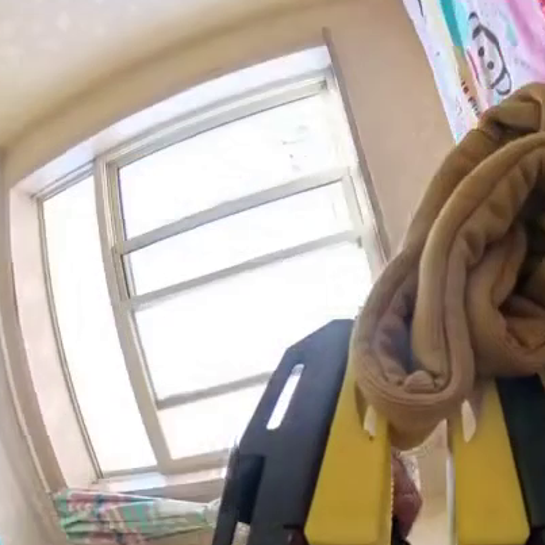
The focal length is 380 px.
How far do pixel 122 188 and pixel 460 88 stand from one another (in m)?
2.395

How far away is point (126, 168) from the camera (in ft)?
9.085

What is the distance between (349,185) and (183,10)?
1511 millimetres

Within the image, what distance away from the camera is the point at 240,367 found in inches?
95.28

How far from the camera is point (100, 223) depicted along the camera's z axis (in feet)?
8.872

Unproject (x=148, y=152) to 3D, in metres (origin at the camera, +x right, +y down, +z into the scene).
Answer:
(-0.923, -0.847, 2.706)

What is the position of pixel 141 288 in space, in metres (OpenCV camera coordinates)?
(-0.921, 0.093, 2.669)

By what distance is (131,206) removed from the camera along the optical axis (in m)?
2.738

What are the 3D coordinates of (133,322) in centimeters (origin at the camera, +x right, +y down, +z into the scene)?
(-97.5, 31.4, 262.1)

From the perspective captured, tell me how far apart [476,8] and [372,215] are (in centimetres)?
129.2

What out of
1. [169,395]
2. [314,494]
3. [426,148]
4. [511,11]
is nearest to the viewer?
[314,494]

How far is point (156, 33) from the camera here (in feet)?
7.284

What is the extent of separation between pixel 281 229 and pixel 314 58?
1060 mm

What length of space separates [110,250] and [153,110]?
96.2 centimetres

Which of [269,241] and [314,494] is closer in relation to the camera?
[314,494]

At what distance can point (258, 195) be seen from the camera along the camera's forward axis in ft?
7.988

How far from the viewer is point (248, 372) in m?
2.403

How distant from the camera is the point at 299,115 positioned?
239.7cm

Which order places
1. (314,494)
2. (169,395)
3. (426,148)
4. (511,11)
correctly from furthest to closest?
(169,395) > (426,148) > (511,11) > (314,494)

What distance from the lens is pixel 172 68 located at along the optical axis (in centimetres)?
234.7

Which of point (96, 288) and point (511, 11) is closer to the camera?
point (511, 11)

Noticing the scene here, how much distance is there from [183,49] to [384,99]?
1373 millimetres

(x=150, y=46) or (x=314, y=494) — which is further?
(x=150, y=46)
